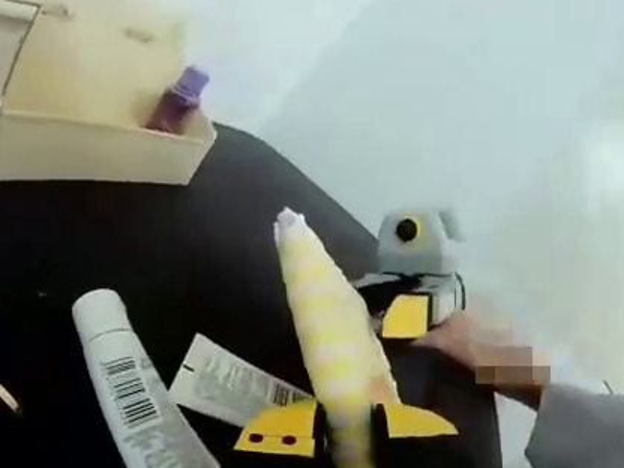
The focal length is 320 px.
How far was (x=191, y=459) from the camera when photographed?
0.104m

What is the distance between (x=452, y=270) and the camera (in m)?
0.273

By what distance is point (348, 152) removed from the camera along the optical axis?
0.643 metres

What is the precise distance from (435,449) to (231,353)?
143 mm

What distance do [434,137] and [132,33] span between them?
1.749 ft

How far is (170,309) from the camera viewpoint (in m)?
0.178

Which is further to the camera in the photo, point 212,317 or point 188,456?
point 212,317

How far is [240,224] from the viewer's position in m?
0.325

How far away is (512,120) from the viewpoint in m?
0.492

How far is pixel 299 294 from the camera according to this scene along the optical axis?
12.5cm

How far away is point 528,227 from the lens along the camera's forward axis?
498 millimetres

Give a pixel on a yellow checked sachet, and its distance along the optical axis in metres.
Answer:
[338,350], 0.110 metres

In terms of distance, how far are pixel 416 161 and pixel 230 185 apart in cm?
36.9

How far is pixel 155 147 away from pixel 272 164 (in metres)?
0.355

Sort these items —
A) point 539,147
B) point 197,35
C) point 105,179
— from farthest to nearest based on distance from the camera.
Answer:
point 539,147 > point 197,35 > point 105,179

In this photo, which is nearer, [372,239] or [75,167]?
[75,167]

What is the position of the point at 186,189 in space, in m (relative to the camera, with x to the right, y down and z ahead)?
(-0.129, -0.047, 0.309)

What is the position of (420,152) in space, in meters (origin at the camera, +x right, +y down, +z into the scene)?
(0.207, -0.162, 0.579)
